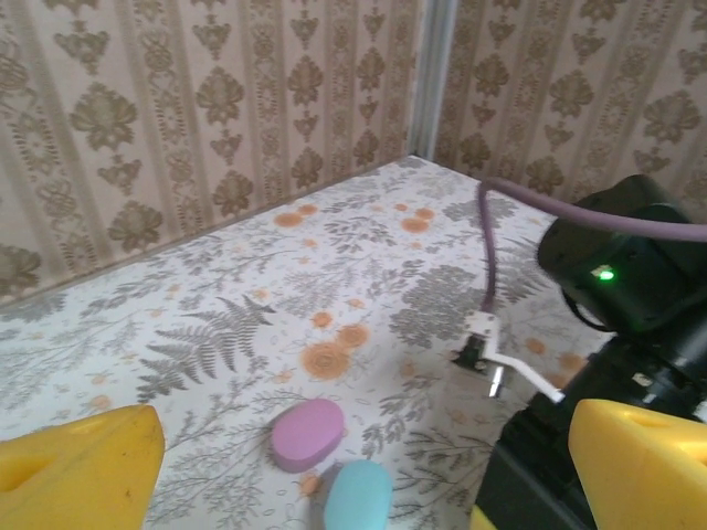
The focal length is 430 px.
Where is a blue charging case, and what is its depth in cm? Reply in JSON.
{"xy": [358, 497], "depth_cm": 28.3}
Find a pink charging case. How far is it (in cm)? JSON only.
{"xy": [307, 434], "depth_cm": 32.0}
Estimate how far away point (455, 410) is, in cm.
37.1
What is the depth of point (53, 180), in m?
0.455
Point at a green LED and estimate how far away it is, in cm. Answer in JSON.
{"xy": [603, 273], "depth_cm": 21.3}
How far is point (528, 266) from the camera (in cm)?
55.4
